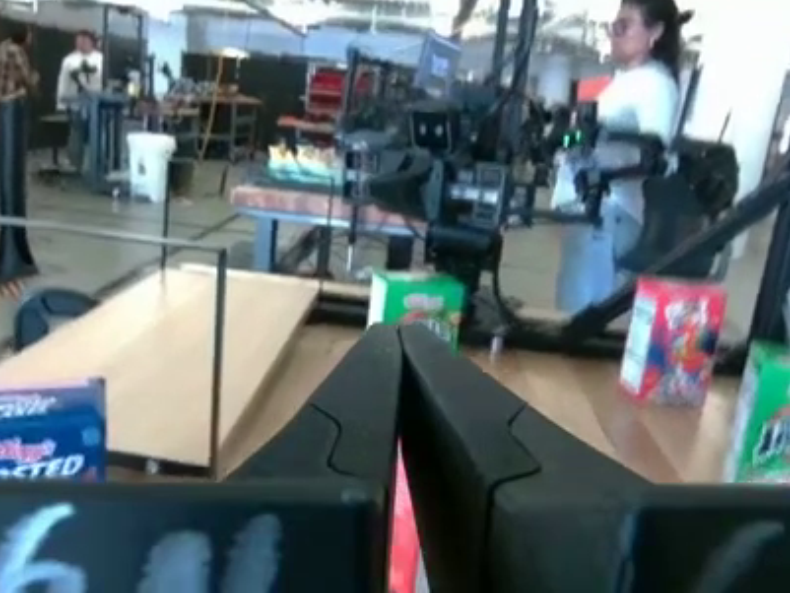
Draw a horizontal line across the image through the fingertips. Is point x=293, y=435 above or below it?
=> Below.
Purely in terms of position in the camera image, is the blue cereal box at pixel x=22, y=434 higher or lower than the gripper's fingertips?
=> Lower.
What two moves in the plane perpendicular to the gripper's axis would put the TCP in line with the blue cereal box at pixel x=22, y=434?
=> Left: 14.8 cm, then down: 11.3 cm.
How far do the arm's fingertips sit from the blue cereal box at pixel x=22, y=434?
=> 22.7 cm.
